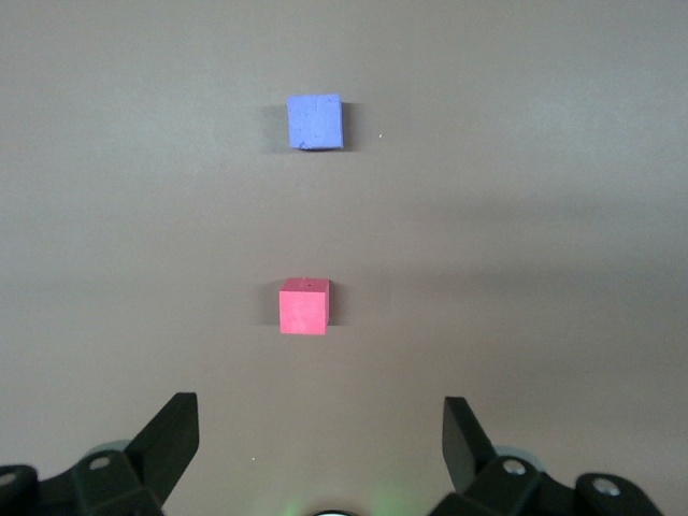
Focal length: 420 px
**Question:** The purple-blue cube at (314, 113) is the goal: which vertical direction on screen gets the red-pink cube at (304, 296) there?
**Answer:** Up

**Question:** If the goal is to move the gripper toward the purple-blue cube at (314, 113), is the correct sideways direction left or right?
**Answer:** Left

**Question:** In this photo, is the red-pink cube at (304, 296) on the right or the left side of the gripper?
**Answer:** Left

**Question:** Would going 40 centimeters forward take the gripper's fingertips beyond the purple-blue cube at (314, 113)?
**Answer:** Yes

